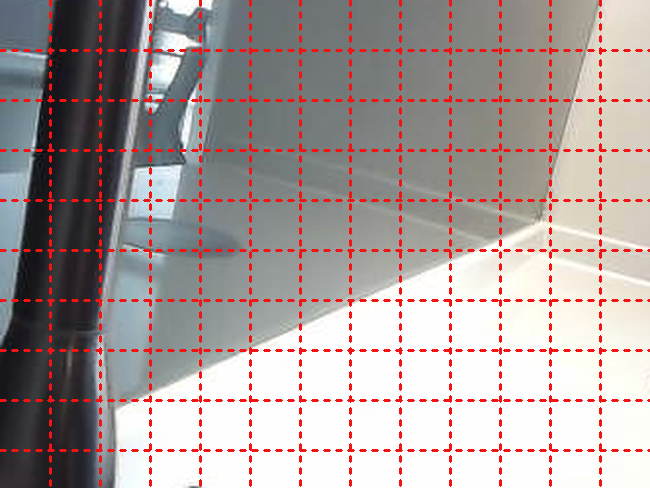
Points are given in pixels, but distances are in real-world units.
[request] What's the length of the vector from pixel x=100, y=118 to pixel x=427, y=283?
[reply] 61.8 centimeters
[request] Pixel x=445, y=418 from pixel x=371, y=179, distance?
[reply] 18.5 centimeters
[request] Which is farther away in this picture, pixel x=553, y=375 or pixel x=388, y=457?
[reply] pixel x=553, y=375
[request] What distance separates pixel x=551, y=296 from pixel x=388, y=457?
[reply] 62.4 centimeters
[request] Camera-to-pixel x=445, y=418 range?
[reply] 60.7 centimeters
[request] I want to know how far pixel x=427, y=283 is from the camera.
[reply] 81.6 centimeters
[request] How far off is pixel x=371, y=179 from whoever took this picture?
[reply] 66.4 centimeters
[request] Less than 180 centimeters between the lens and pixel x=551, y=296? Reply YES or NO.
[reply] YES
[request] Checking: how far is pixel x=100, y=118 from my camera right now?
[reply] 22.0 centimeters
